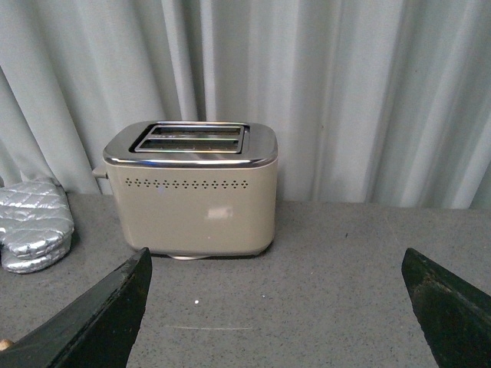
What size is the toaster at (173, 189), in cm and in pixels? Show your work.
Physical span: about 23.3 cm
Edge pixels: (112, 189), (275, 191)
Span in pixels = sqrt((275 - 112)^2 + (191 - 189)^2) = 163 px
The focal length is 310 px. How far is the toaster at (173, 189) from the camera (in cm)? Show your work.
Distance from the camera = focal length * physical span / span in pixels = 310 * 23.3 / 163 = 44.3 cm
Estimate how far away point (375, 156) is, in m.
0.59
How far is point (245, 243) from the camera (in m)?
0.47
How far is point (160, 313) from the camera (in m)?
0.41
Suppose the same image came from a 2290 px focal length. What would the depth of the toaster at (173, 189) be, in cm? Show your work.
Distance from the camera = focal length * physical span / span in pixels = 2290 * 23.3 / 163 = 327.3 cm
